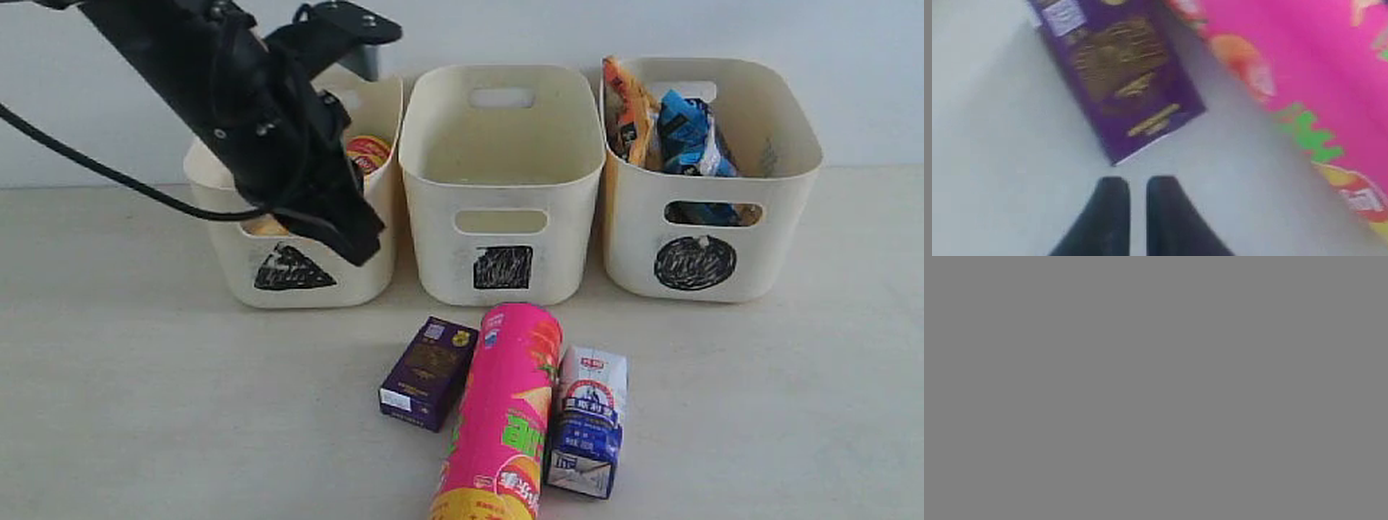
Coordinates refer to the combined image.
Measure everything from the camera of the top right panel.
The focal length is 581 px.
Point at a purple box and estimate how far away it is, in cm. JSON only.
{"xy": [1114, 55], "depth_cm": 26.1}
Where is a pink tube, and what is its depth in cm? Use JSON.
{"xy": [1318, 55], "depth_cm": 23.3}
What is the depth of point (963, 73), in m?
0.290
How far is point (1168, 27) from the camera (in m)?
0.293
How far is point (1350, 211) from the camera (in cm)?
29.2
